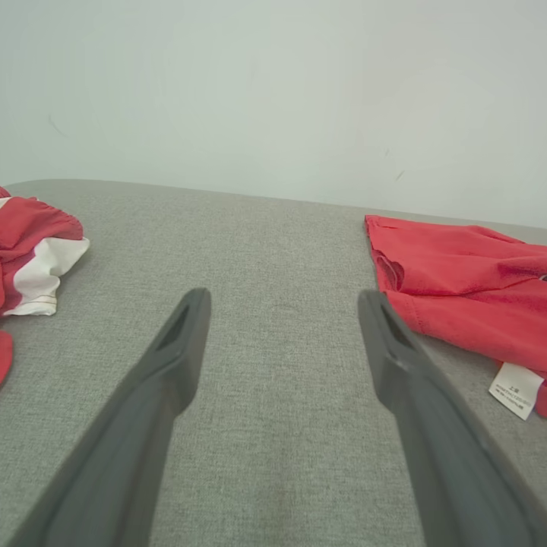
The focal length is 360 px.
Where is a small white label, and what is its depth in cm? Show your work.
Pixel: (515, 386)
Edges: (506, 406), (527, 368)
Size in pixels = √((527 - 506)² + (406 - 368)²) = 43 px
True size ≈ 2.7 cm
Depth = focal length × true size / size in pixels = 360 × 2.7 / 43 = 22.6 cm
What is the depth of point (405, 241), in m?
0.355
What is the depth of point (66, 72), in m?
0.554
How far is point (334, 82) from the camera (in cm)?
56.6
